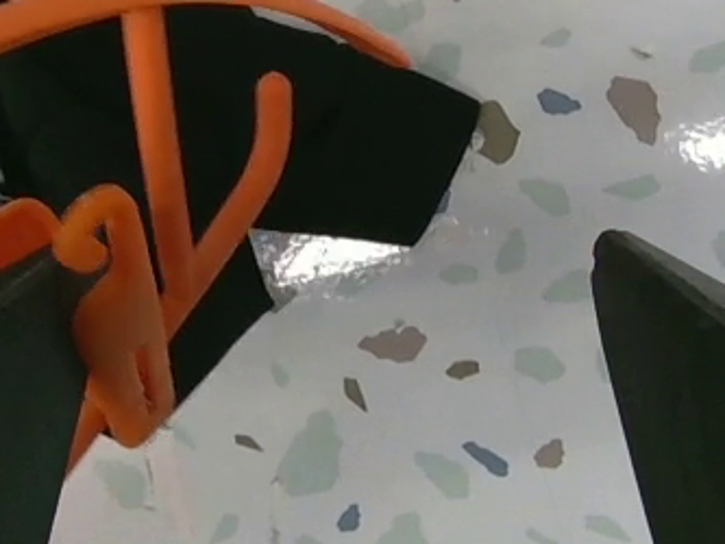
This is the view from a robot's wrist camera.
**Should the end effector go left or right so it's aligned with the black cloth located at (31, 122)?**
left

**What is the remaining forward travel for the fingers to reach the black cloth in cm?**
9.5

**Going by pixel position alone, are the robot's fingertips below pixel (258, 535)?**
no

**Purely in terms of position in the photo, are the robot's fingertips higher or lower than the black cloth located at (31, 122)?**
lower

